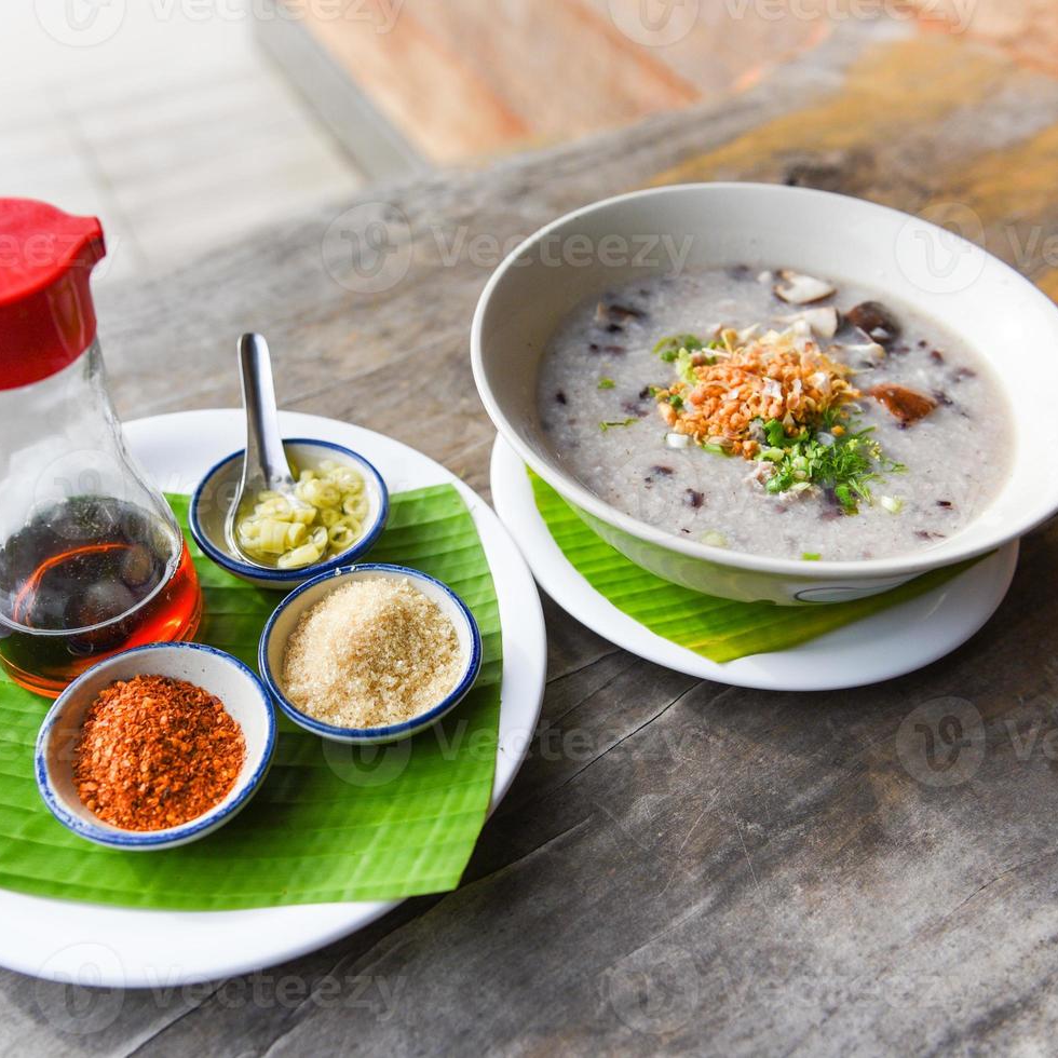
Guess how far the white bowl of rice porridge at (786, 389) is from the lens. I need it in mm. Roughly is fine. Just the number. 507
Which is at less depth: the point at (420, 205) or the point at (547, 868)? point at (547, 868)
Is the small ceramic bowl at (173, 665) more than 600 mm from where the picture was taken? Nope
